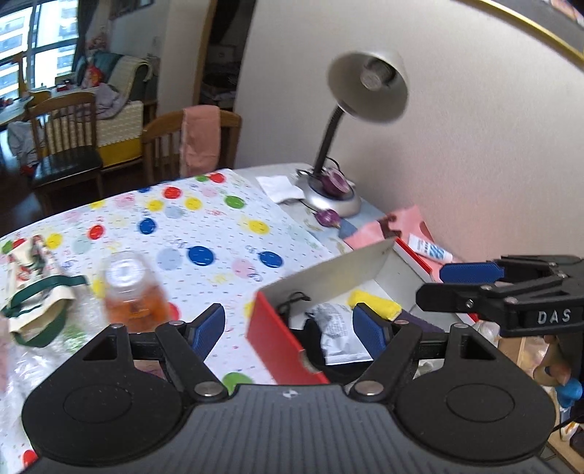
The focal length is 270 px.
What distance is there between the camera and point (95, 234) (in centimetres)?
40.3

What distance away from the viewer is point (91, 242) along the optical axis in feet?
1.273

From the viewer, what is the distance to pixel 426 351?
0.280ft

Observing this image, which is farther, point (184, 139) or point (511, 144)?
point (184, 139)

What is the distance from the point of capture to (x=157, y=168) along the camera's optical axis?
0.915 metres

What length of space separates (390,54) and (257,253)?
0.407 meters

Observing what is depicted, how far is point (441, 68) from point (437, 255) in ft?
1.476

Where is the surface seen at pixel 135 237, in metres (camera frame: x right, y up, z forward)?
(-0.270, 0.008, 0.426)

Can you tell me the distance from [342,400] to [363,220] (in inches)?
24.02

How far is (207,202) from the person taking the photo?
1.795 feet

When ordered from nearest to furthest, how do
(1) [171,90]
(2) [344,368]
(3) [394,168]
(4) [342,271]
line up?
(2) [344,368], (4) [342,271], (3) [394,168], (1) [171,90]

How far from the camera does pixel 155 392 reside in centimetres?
5.2

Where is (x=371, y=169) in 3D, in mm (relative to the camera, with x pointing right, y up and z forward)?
(231, 202, 727)

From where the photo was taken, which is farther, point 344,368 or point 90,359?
point 344,368

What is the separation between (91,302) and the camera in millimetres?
310

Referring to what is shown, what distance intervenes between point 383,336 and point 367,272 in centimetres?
36.6

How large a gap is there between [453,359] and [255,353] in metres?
0.303

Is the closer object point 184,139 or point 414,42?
point 414,42

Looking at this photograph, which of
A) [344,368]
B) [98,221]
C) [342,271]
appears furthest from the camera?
[98,221]

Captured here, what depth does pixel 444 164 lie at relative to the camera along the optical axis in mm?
572

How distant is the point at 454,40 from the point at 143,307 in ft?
2.477

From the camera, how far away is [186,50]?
4.743 feet

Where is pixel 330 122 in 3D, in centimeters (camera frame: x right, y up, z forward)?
(9.3, 26.9, 57.2)
